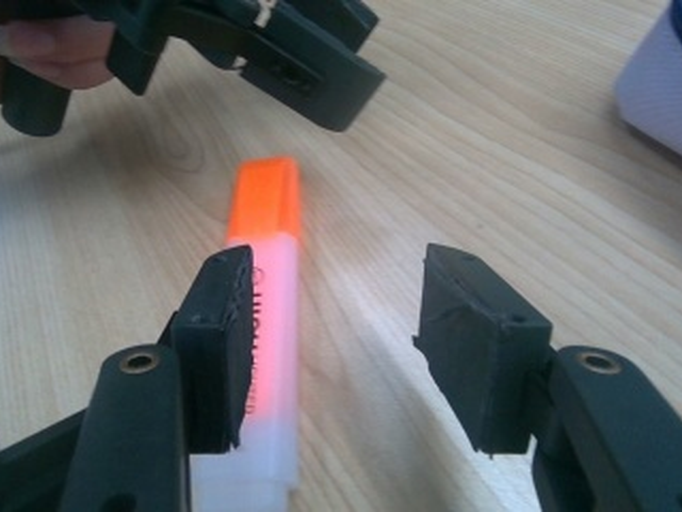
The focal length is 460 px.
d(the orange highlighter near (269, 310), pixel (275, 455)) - 4.0 cm
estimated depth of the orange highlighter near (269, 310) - 13.2 cm
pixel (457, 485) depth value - 11.2 cm
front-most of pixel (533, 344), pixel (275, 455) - pixel (533, 344)
